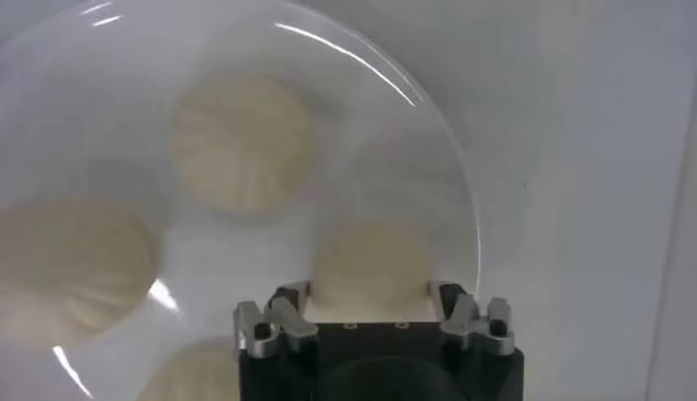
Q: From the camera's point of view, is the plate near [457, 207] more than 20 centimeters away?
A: Yes
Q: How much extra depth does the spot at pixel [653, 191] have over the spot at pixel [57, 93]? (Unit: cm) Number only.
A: 6.2
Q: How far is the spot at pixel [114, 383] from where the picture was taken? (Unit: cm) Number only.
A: 24.0
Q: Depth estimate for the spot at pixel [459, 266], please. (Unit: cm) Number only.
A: 26.5
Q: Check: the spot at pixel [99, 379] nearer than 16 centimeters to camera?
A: No
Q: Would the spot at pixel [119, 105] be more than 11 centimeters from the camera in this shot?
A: Yes
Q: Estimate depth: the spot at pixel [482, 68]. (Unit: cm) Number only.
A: 24.9
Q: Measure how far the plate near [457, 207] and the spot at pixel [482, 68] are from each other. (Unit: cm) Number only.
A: 9.9
